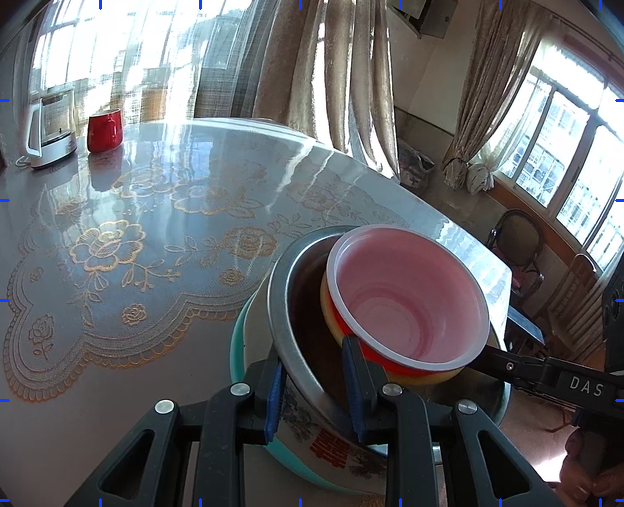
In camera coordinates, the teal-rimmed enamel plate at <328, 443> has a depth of 9.9 centimetres.
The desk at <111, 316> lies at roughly 14.4 centimetres from the camera.
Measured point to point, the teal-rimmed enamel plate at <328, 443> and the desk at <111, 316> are 17.7 centimetres apart.
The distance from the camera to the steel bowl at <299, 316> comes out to 13.6 centimetres.
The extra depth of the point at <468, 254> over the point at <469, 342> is 29.5 centimetres.
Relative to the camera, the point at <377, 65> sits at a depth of 104.8 centimetres.
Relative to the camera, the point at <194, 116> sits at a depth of 90.4 centimetres.
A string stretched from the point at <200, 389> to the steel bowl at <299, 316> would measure 8.2 centimetres.
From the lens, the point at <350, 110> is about 112.2 centimetres away.
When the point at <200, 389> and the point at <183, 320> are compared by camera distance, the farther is the point at <183, 320>.
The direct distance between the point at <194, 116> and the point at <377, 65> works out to 96.0 centimetres.
